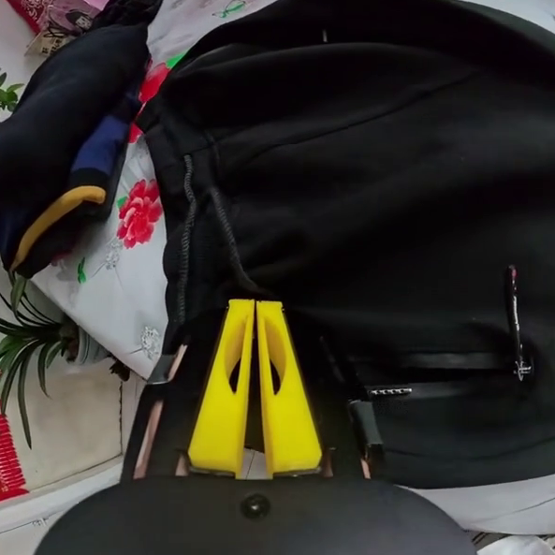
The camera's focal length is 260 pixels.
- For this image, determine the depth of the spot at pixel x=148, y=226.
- 0.229 meters
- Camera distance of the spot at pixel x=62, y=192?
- 0.196 meters
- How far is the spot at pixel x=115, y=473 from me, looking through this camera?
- 1.212 meters
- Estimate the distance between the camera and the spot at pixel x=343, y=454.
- 0.058 meters
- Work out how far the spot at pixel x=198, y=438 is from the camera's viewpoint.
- 0.060 meters
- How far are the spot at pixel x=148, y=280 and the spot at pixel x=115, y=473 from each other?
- 1.869 meters
